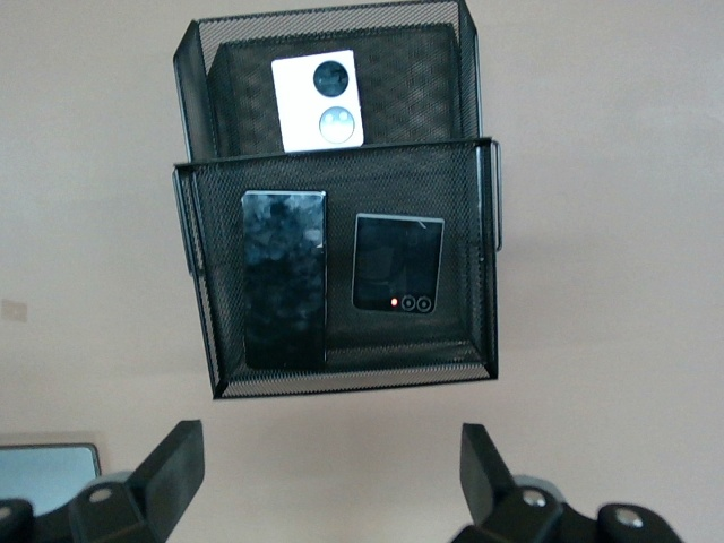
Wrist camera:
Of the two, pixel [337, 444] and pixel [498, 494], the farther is pixel [337, 444].
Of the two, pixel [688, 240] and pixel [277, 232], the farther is pixel [688, 240].
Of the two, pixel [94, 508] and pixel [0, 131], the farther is pixel [0, 131].
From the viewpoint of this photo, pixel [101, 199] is 49.5 centimeters away.
